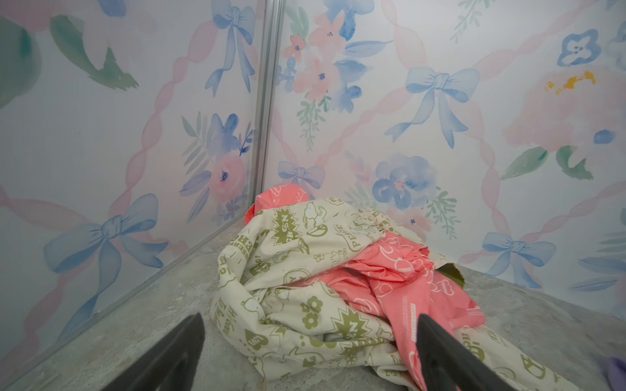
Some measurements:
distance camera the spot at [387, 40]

about 48.7cm

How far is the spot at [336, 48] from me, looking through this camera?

about 51.9cm

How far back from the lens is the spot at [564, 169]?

about 46.3cm

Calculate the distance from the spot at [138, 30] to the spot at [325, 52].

about 38.5cm

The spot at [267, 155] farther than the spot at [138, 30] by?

about 37.9cm

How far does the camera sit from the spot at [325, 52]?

about 52.8cm

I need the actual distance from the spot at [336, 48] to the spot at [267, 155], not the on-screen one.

about 31.3cm

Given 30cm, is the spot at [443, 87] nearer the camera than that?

no

